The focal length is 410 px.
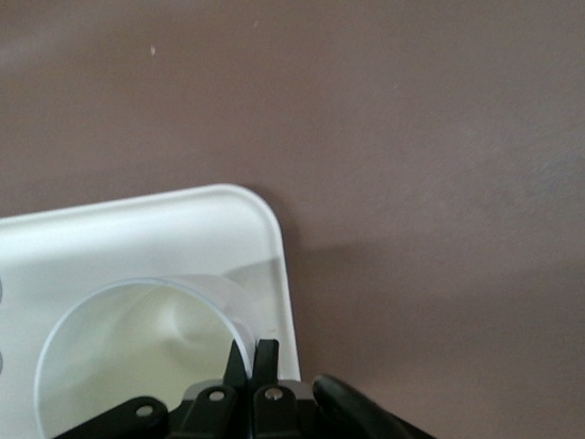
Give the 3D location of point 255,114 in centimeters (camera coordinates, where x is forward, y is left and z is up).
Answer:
(23.6, 2.1, 6.1)

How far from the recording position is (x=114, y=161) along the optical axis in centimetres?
24.6

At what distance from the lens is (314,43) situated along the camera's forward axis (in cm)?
23.2

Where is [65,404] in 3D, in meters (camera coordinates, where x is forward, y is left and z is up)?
(0.141, 0.079, -0.064)

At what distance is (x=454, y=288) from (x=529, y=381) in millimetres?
61

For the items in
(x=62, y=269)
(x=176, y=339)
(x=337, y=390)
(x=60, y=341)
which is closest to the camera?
(x=337, y=390)

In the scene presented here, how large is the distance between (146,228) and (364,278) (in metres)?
0.129

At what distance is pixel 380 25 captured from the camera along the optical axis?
0.745ft

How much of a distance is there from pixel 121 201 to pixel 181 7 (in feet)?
0.398

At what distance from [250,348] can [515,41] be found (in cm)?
20.7

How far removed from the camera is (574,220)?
0.708 ft

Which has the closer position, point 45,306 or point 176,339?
point 176,339

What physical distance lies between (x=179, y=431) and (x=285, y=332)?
0.136 meters

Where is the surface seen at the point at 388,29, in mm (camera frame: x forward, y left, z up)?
(227, -53, 106)

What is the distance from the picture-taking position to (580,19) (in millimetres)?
215

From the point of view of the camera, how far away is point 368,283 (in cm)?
22.9

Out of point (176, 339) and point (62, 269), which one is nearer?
point (176, 339)

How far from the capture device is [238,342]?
0.452 ft

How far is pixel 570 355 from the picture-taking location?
21.6 centimetres

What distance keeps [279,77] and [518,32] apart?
0.428 ft

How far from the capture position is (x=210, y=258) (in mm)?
236

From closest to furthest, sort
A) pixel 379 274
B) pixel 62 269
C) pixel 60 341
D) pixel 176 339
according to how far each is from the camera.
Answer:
pixel 60 341
pixel 176 339
pixel 379 274
pixel 62 269

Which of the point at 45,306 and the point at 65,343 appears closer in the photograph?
the point at 65,343
